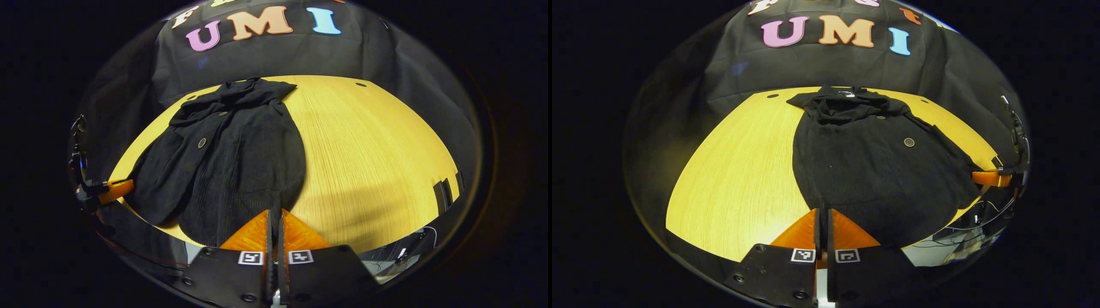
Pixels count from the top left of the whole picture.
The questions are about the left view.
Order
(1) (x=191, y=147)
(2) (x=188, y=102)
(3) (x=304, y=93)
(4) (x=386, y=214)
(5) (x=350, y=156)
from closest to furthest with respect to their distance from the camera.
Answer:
(4) (x=386, y=214)
(5) (x=350, y=156)
(1) (x=191, y=147)
(2) (x=188, y=102)
(3) (x=304, y=93)

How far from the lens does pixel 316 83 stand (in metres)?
0.436

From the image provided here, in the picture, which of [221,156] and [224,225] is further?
[221,156]

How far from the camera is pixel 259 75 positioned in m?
0.714

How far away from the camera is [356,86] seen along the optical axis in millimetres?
429

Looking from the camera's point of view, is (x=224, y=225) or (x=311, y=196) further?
(x=311, y=196)

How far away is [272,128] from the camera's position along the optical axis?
0.235m

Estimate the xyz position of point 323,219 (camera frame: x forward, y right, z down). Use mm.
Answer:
(136, 57, 64)

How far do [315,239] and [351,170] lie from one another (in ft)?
0.415

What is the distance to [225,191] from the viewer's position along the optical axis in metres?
0.161

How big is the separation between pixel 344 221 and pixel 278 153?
13.2 centimetres

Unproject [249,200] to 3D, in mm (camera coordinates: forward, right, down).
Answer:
(157, -24, 43)

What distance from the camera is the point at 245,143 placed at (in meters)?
0.220

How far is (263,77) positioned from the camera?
58.3cm

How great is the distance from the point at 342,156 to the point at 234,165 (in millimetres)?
156

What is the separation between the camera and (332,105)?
0.302 meters

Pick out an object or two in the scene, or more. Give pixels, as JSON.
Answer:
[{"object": "dark bracket", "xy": [442, 194]}]

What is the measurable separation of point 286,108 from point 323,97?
145 millimetres
